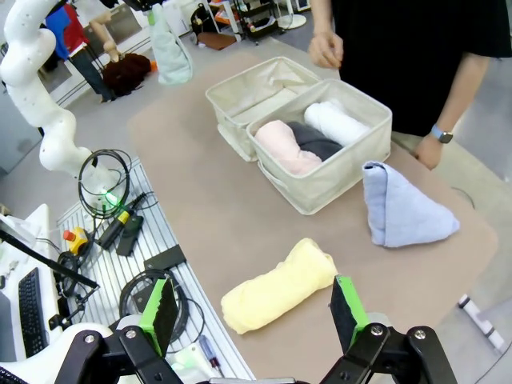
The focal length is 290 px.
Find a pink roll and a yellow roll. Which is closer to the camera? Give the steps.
Pink roll: pixel (280, 144), depth ≈ 63.7 cm
Yellow roll: pixel (280, 282), depth ≈ 50.7 cm
Comparison: 50.7 < 63.7
Closer: yellow roll
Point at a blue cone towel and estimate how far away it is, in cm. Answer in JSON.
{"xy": [404, 211], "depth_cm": 48.2}
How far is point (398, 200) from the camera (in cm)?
47.2
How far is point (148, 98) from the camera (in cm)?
292.7
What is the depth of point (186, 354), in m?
0.66
